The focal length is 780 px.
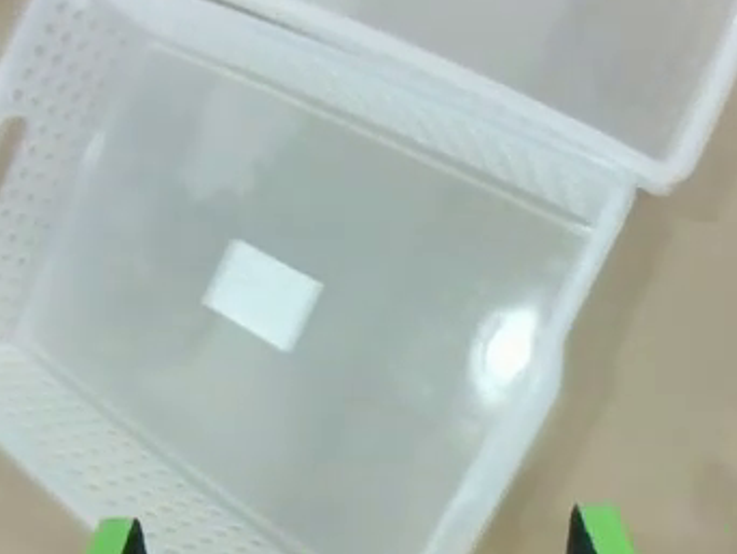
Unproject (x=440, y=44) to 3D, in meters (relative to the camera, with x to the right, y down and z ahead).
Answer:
(0.032, -0.104, 0.338)

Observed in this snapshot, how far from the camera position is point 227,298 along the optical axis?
364mm

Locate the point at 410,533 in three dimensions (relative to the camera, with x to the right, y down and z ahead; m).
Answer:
(0.018, 0.108, 0.318)

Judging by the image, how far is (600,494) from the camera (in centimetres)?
29.4

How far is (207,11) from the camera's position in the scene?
31.0 cm

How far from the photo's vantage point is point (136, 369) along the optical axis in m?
0.38

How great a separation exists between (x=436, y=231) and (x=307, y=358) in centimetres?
8.0

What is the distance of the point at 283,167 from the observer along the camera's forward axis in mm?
361

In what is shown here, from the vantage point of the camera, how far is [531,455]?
30.7cm

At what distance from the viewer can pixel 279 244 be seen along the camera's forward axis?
0.36 meters

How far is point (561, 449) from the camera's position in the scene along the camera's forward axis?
0.30 meters

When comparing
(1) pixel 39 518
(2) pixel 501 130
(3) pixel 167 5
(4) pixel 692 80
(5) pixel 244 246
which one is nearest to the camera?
(2) pixel 501 130

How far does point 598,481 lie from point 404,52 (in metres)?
0.18

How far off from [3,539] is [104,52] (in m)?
0.28

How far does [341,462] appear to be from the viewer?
0.33m

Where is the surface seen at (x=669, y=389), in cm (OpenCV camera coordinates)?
(11.8, 4.3, 29.0)

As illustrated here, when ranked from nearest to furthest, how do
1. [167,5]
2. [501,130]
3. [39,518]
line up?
[501,130] < [167,5] < [39,518]

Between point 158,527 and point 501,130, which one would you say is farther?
point 158,527

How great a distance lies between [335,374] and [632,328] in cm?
12.8

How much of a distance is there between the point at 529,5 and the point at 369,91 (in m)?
0.09

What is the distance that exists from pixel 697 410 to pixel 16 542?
0.37 m

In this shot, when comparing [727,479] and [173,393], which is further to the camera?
[173,393]
